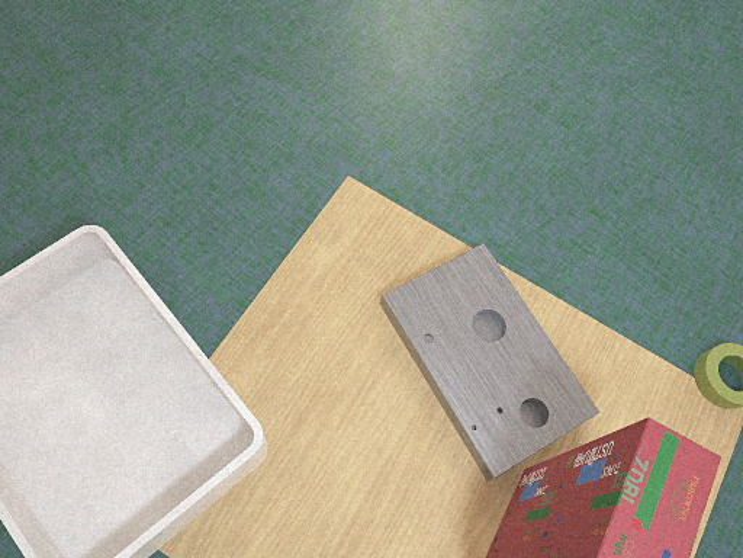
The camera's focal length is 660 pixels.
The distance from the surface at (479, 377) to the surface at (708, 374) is 199 mm.
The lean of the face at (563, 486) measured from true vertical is 0°.
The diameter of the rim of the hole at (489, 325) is 29 mm.
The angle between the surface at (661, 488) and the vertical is 90°.
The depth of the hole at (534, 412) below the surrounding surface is 17 mm.
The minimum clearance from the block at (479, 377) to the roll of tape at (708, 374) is 104 mm.
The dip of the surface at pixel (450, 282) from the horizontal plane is 0°.
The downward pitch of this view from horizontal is 66°.
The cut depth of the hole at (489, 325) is 12 mm.
